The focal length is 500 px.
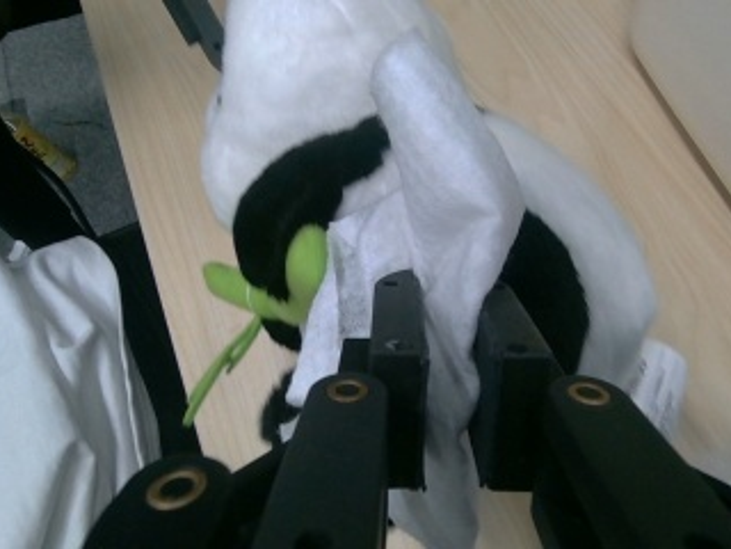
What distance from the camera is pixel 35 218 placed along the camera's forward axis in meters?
0.508

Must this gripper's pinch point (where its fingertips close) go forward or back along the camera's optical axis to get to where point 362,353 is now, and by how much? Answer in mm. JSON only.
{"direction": "back", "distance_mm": 28}

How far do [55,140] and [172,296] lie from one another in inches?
47.78

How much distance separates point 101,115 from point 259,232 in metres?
1.321

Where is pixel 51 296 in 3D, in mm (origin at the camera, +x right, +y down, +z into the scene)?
(-222, 15, 360)

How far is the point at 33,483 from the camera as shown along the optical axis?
27.6 cm

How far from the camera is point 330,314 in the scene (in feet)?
0.368

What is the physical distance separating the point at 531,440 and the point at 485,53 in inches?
11.73

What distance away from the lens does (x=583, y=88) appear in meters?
0.293

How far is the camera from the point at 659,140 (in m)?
0.272

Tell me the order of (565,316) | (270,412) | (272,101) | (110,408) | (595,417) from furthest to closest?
(110,408), (270,412), (272,101), (565,316), (595,417)

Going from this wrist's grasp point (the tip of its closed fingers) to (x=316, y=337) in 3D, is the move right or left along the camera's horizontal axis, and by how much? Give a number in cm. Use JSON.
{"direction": "left", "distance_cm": 2.5}

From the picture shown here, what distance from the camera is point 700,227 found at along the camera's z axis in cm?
25.0

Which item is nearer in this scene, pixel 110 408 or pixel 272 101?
pixel 272 101

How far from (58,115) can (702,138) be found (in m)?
1.442

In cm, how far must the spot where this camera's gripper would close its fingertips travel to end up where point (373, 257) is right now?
1.6

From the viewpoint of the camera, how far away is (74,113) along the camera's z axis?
1.274m

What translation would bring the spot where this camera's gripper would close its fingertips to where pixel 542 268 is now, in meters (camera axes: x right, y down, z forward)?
(0.028, -0.008, 0.005)

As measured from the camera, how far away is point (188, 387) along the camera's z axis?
0.263 meters

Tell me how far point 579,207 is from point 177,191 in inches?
10.01

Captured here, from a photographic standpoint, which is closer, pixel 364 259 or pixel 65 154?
pixel 364 259

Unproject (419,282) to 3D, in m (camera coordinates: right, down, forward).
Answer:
(0.011, 0.002, 0.098)

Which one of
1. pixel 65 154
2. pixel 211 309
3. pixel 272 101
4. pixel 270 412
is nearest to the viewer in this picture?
pixel 272 101

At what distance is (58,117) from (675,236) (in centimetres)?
143.7

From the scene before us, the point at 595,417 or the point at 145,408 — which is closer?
the point at 595,417

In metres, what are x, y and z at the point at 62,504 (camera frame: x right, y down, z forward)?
(-0.168, 0.128, 0.282)

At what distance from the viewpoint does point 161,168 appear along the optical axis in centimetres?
32.1
